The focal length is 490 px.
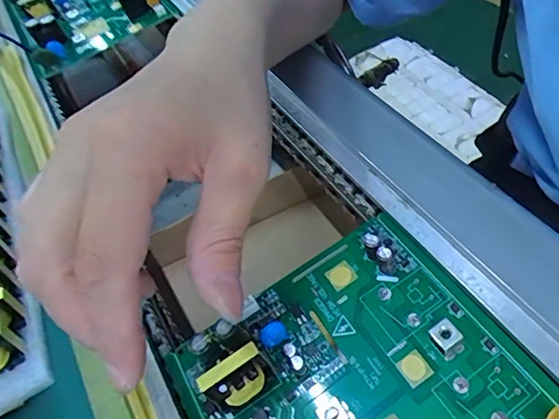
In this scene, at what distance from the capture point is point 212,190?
178 millimetres

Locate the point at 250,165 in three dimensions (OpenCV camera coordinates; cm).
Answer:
(-1.0, -1.6, 17.8)

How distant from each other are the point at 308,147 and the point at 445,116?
0.706m

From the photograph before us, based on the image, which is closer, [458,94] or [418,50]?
[458,94]

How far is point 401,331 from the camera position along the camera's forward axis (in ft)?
0.674

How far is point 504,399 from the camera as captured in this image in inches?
7.05

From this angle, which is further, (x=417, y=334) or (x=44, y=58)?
(x=44, y=58)

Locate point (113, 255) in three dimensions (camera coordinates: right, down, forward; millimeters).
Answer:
(-49, 14, 156)

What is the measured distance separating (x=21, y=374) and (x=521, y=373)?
0.663ft

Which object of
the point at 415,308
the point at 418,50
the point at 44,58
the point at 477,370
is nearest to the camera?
the point at 477,370

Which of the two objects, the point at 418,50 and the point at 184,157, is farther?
the point at 418,50

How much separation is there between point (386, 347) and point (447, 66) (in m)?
0.937

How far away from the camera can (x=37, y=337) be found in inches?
9.10

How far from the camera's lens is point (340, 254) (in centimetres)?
23.8

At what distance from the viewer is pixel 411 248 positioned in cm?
22.8

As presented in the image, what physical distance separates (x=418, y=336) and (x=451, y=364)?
1.8 cm

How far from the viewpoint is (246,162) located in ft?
0.582

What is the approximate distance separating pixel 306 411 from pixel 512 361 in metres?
0.083

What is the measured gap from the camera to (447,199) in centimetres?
22.8

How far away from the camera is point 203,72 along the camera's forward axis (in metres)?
0.188

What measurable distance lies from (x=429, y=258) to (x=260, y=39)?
0.409 feet

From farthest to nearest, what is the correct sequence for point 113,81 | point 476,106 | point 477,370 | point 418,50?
point 418,50 → point 476,106 → point 113,81 → point 477,370

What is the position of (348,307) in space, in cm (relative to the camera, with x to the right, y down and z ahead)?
(3.1, 4.4, 21.9)
